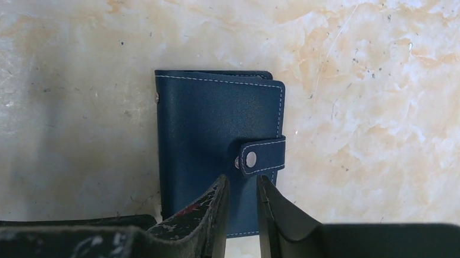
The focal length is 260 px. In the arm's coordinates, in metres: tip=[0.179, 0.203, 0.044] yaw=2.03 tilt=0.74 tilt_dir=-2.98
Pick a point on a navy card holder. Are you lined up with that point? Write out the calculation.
Navy card holder: pixel (219, 137)
Going straight down, the gripper lands at: (239, 174)
Gap right in the image ≈ -0.012 m
Gap up in the image ≈ 0.024 m
Image right, in the arm's axes = (cos(yaw), sin(yaw)) = (cos(2.03), sin(2.03)) = (-0.443, 0.896)
Image up, in the arm's axes = (-sin(yaw), cos(yaw)) = (-0.896, -0.443)
Move = gap right × image right + gap up × image up = -0.012 × (-0.443, 0.896) + 0.024 × (-0.896, -0.443) = (-0.016, -0.021) m
Target = tip + move = (0.179, 0.203) + (-0.016, -0.021) = (0.163, 0.182) m
Distance to move = √((-0.016)² + (-0.021)²) = 0.026 m
Lined up (within 0.02 m)? 0.026 ≥ 0.02, so no
